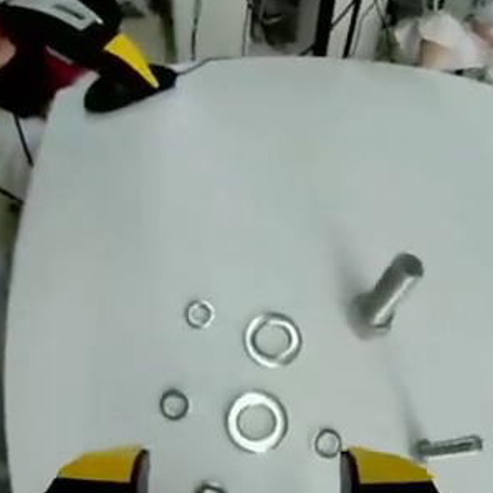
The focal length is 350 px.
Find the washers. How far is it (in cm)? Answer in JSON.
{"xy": [257, 421], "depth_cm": 19.0}
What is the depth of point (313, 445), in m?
0.18
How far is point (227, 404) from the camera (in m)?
0.20
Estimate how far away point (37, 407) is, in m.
0.19
